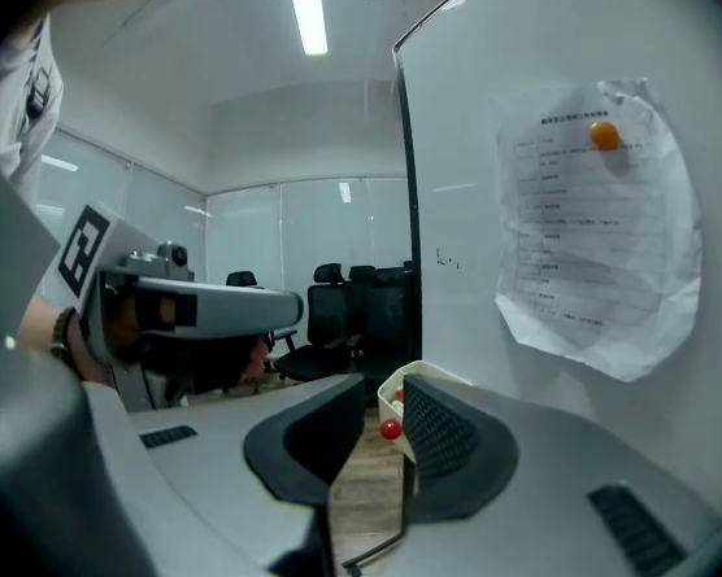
Q1. Point to the tray. Answer missing if you can't see it.
A1. (391, 392)

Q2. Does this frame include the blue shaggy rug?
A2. no

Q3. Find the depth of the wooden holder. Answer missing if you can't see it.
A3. missing

